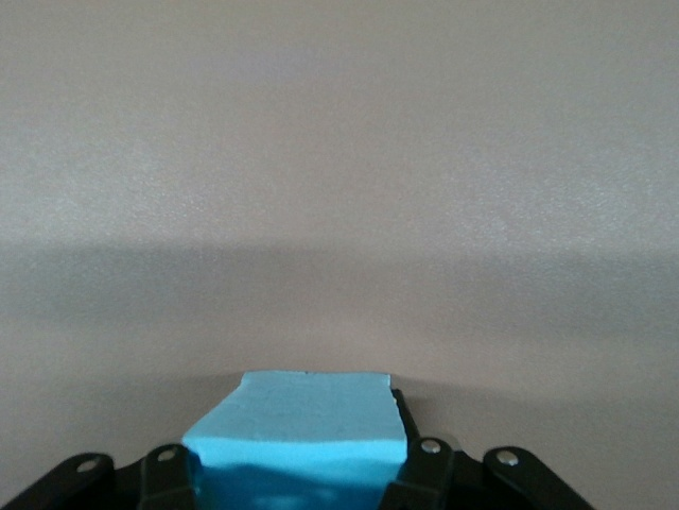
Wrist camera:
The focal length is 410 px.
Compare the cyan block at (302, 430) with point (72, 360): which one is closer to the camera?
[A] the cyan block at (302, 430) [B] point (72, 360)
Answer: A
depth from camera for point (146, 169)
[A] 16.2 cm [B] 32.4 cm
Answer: A
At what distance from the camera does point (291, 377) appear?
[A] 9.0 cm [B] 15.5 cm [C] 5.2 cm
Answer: B
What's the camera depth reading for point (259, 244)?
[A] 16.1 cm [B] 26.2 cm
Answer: A
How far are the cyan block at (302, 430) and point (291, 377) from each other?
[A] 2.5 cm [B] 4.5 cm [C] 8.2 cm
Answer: B
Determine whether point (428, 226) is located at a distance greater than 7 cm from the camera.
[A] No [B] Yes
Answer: B
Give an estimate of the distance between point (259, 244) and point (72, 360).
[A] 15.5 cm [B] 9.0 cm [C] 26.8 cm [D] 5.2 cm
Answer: B
